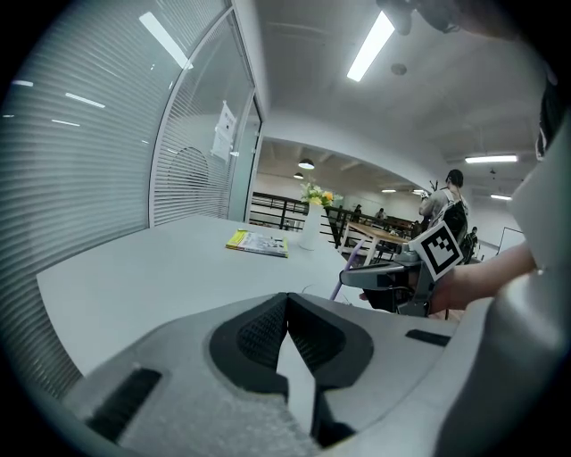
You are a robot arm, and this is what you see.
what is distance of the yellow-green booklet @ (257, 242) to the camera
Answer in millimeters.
609 millimeters

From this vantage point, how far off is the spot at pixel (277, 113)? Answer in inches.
89.2 inches

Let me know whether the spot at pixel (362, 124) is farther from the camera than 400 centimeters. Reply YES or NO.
NO

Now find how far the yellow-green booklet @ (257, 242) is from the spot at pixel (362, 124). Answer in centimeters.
339.5 centimeters

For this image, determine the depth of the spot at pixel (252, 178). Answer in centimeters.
246.1 centimeters

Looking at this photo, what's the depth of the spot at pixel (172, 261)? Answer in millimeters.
337 millimeters

